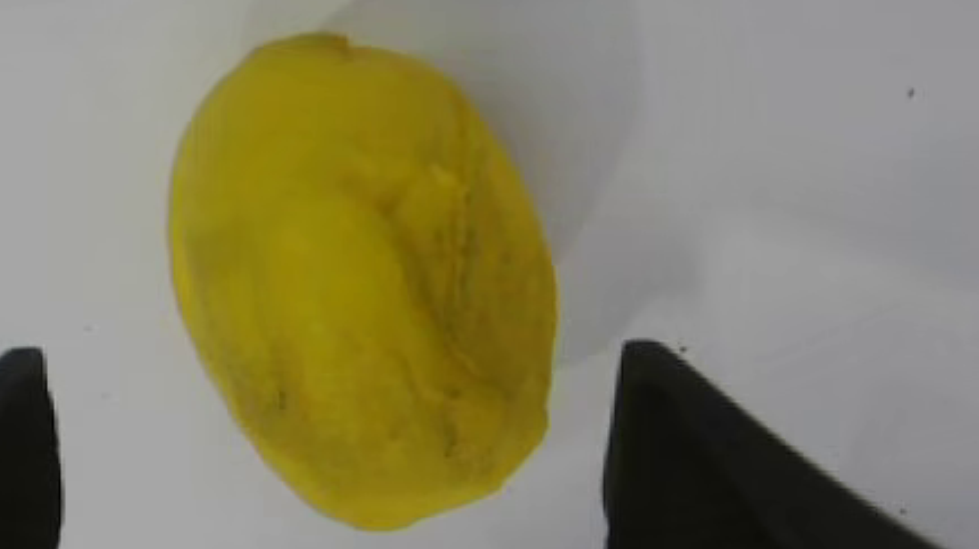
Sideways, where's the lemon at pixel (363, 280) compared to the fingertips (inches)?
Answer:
Should be 0.2 inches right.
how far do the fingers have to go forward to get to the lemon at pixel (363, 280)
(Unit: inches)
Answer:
The lemon at pixel (363, 280) is 1.1 inches ahead.
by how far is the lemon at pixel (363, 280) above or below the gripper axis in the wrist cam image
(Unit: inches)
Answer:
Nudge it 0.1 inches up.
